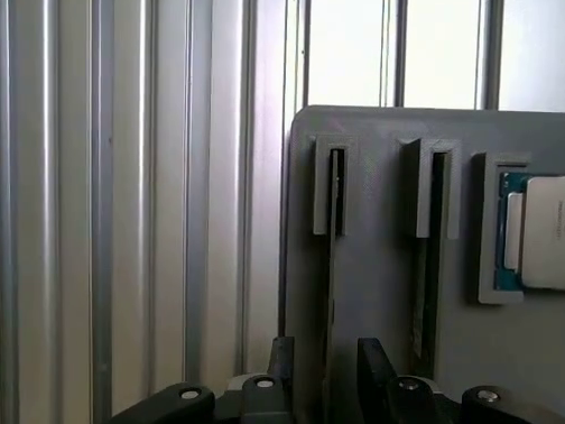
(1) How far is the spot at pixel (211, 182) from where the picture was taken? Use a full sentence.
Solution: Looking through the camera, the spot at pixel (211, 182) is about 184 millimetres away.
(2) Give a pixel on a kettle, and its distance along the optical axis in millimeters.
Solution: This photo doesn't show any kettle.
